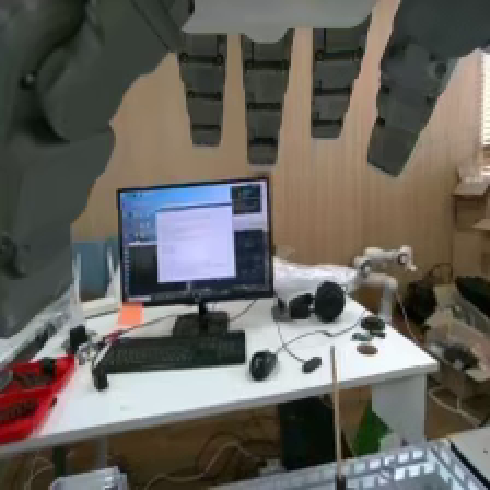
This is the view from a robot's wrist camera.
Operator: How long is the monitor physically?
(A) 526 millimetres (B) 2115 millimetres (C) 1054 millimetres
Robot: A
